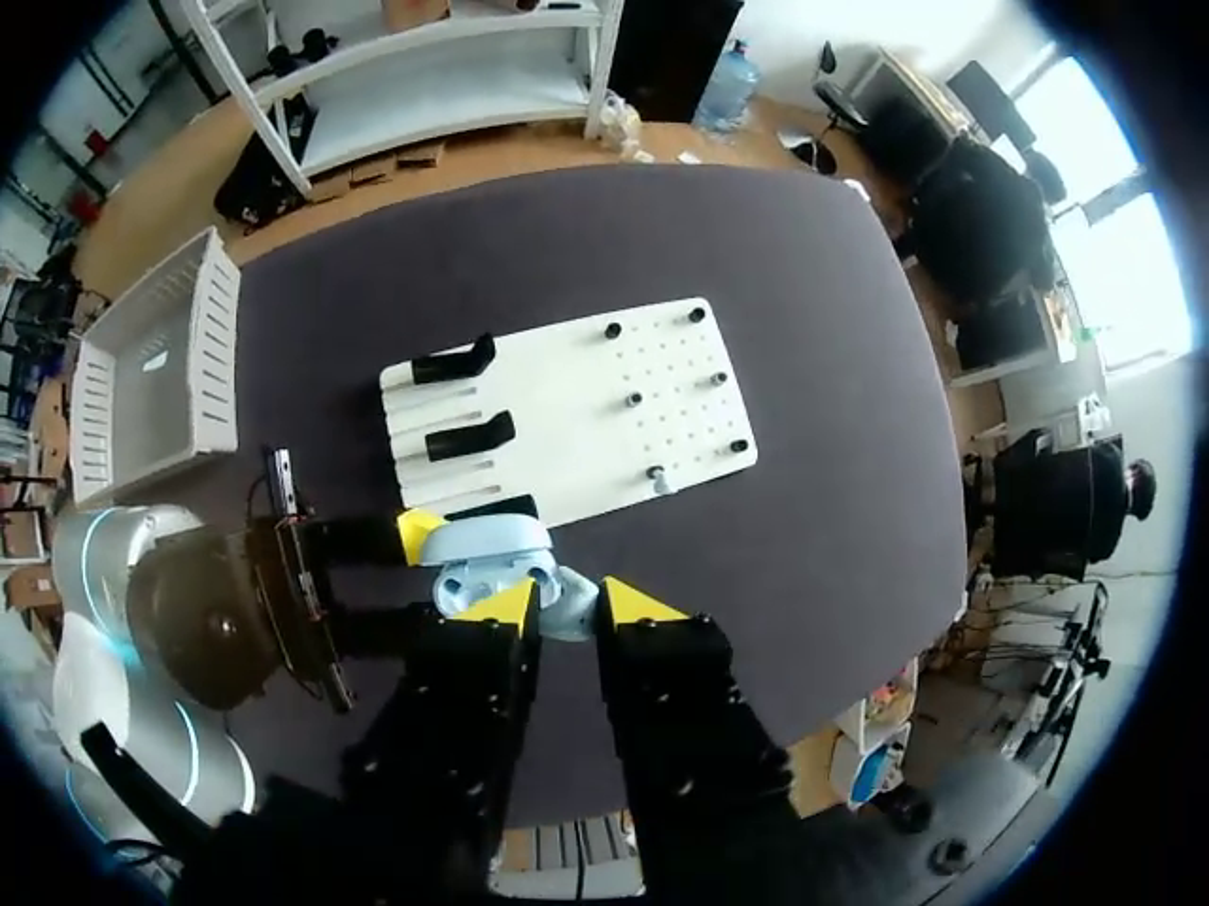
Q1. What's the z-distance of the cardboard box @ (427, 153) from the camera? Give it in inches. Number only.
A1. 43

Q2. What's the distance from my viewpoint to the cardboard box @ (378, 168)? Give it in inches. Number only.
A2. 42

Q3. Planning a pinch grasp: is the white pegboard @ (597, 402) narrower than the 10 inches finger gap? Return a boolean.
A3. True

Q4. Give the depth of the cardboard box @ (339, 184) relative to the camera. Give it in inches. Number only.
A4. 42

